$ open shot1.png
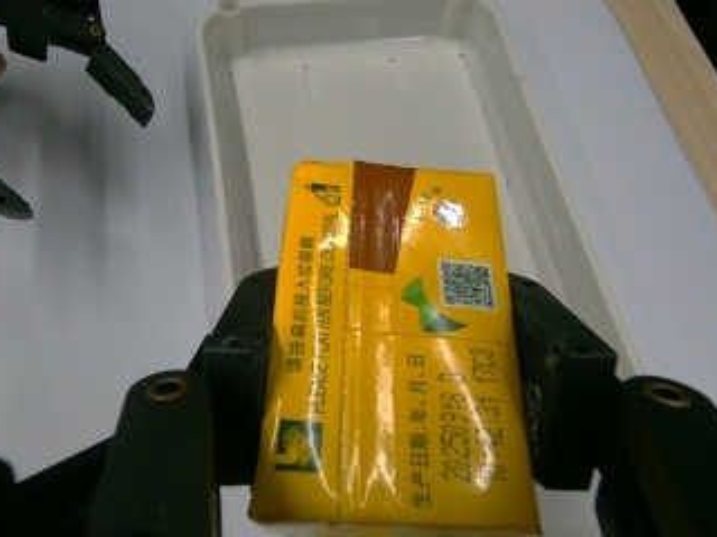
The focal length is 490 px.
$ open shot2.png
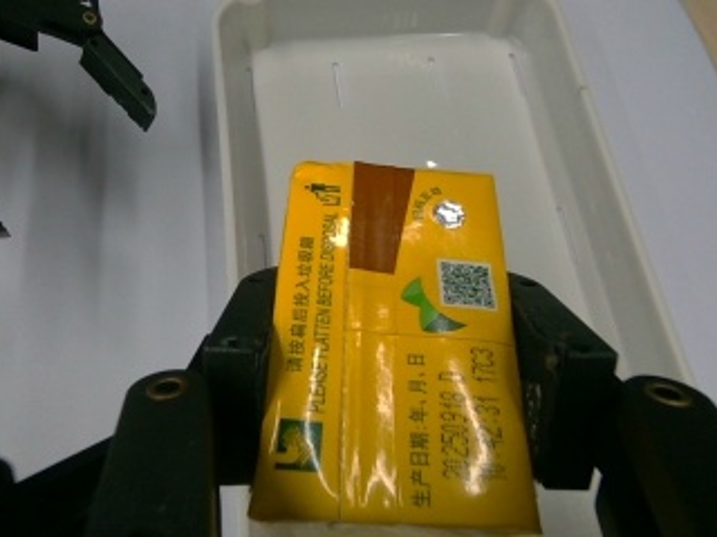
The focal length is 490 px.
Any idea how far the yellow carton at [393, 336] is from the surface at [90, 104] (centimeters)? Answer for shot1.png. Just about 32.8 cm.
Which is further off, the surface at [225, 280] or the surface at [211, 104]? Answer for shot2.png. The surface at [211, 104], I'd say.
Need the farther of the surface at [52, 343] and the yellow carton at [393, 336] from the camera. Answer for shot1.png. Farther: the surface at [52, 343]
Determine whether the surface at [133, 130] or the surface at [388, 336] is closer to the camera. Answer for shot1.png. Going with the surface at [388, 336].
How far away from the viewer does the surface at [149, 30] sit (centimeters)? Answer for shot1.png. It's roughly 35.2 cm from the lens.
